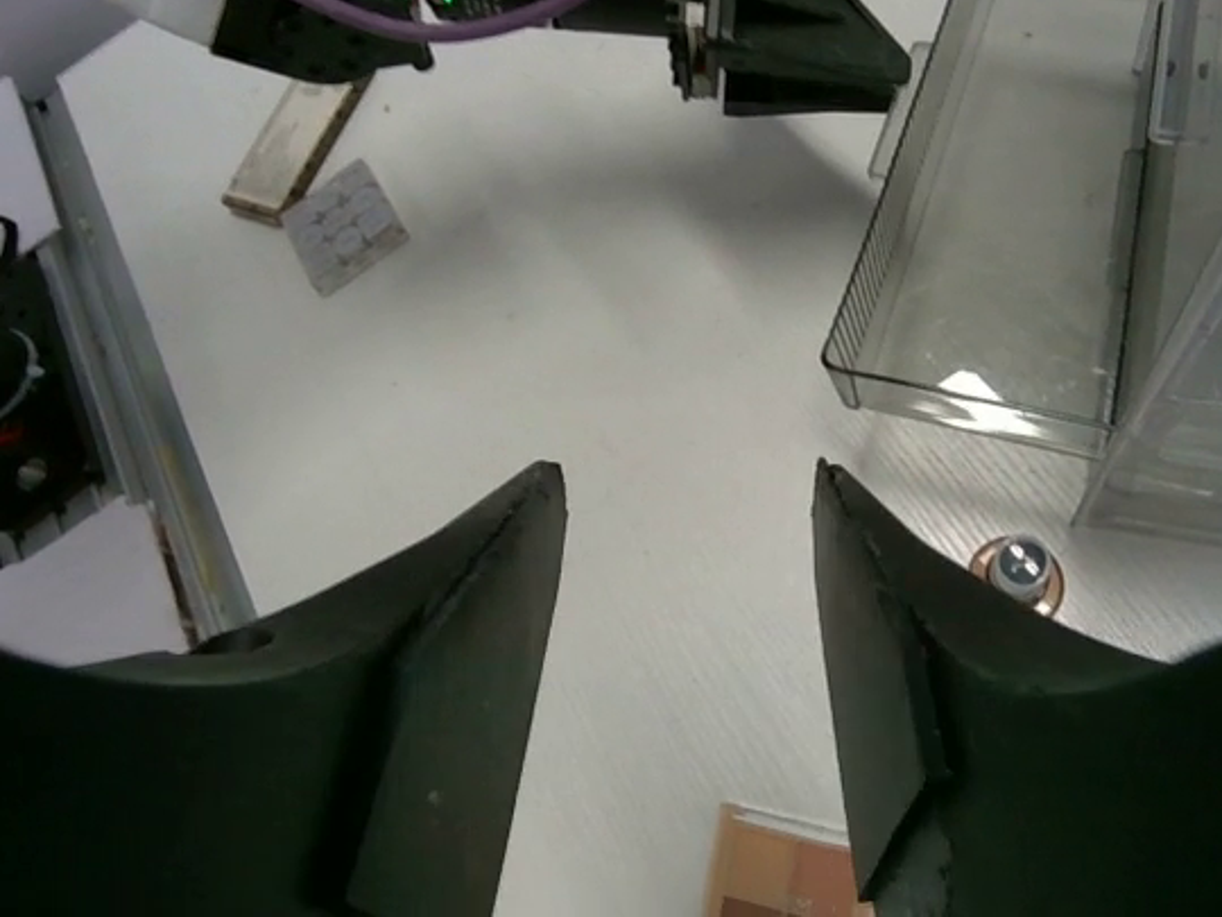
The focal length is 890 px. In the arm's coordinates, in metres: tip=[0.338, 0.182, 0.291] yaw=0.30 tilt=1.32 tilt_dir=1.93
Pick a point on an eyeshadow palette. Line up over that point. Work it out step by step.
Eyeshadow palette: at (781, 866)
Spot straight below the gripper: (845, 675)
Error right in the image ≈ -0.031 m
Error up in the image ≈ -0.075 m
Image right, in the arm's axes = (cos(yaw), sin(yaw)) = (cos(0.30), sin(0.30)) = (0.955, 0.296)
Image up, in the arm's axes = (-sin(yaw), cos(yaw)) = (-0.296, 0.955)
Move = error right × image right + error up × image up = -0.031 × (0.955, 0.296) + (-0.075) × (-0.296, 0.955) = (-0.007, -0.081) m
Target = tip + move = (0.338, 0.182) + (-0.007, -0.081) = (0.331, 0.101) m
Distance to move = √((-0.007)² + (-0.081)²) = 0.081 m
Lined up to begin with (within 0.02 m)? 0.081 ≥ 0.02, so no
